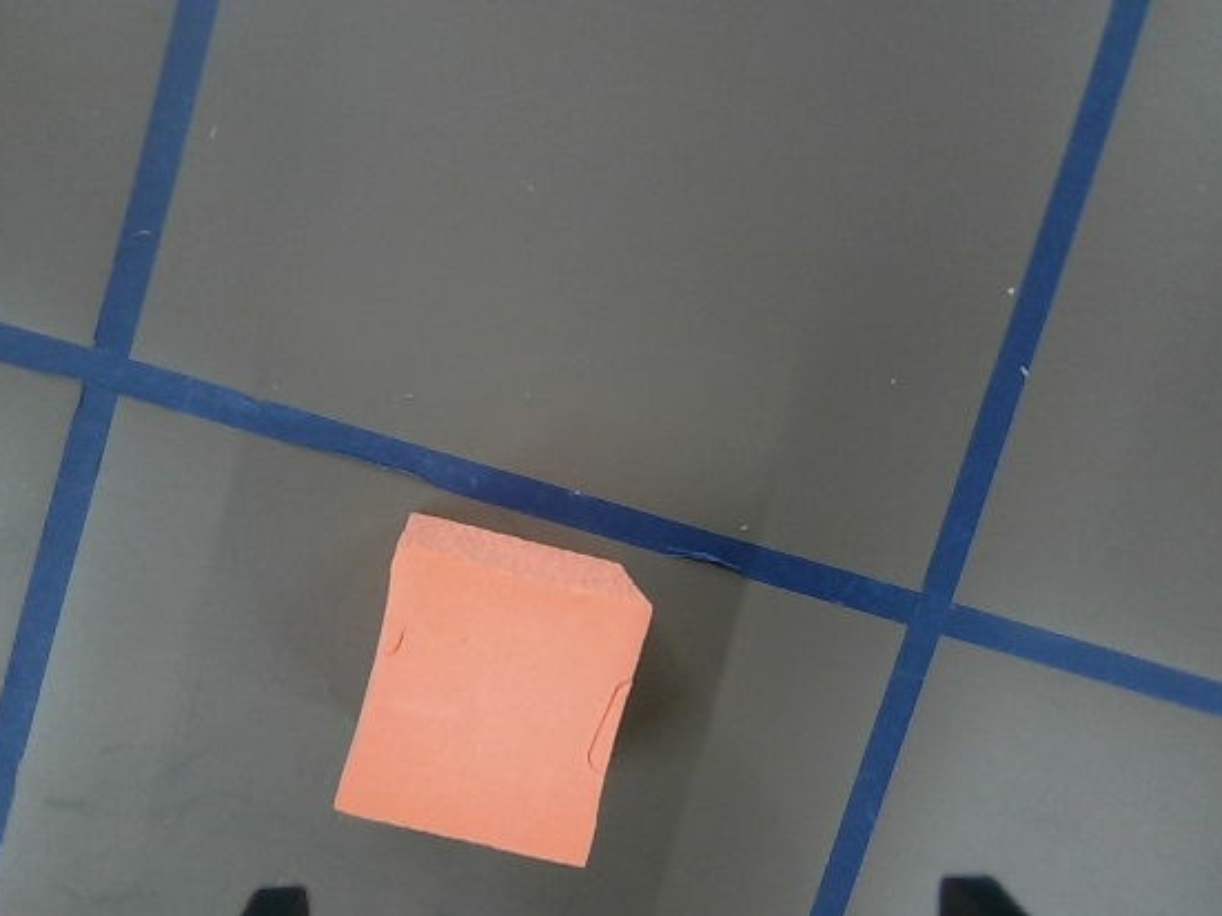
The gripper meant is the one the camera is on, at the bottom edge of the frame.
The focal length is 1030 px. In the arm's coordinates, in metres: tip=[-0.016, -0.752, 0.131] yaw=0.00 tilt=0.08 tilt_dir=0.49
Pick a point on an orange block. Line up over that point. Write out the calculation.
Orange block: at (508, 637)
Going straight down, the gripper lands at: (575, 776)
Offset right in the image: about -0.014 m
Offset up in the image: about 0.032 m
Image right, in the arm's axes = (cos(yaw), sin(yaw)) = (cos(0.00), sin(0.00)) = (1.000, 0.000)
Image up, in the arm's axes = (-sin(yaw), cos(yaw)) = (0.000, 1.000)
Move = offset right * image right + offset up * image up = -0.014 * (1.000, 0.000) + 0.032 * (0.000, 1.000) = (-0.014, 0.032) m
Target = tip + move = (-0.016, -0.752) + (-0.014, 0.032) = (-0.030, -0.720) m
Length of the move = sqrt((-0.014)^2 + 0.032^2) = 0.035 m
Already lined up (within 0.02 m)? 0.035 >= 0.02, so no
